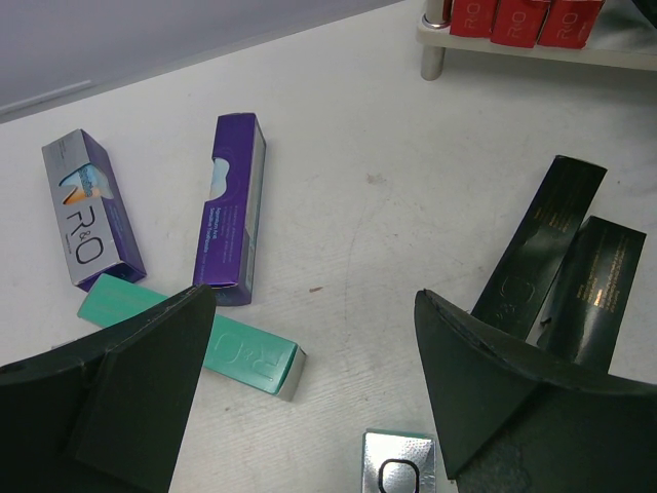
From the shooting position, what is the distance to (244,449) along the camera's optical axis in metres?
0.31

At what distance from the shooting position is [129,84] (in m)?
0.52

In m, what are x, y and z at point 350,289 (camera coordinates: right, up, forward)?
(0.022, -0.034, 0.360)

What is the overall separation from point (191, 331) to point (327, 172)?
0.32 metres

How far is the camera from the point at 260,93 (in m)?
0.48

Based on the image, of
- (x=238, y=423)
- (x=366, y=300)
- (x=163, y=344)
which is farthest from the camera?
(x=366, y=300)

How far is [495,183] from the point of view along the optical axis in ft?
1.27

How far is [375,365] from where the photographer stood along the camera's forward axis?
328 millimetres

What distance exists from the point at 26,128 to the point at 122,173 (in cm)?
17.4

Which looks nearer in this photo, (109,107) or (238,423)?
(238,423)

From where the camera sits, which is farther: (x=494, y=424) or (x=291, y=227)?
(x=291, y=227)

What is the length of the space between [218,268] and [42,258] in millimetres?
225

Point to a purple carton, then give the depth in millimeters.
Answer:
(231, 205), 357 millimeters

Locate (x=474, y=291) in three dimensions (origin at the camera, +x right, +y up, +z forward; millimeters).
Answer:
(127, -34, 345)

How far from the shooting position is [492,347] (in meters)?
0.09

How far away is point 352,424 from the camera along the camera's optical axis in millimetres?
311

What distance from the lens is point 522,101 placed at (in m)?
0.43

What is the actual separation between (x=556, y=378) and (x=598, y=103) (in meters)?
0.46
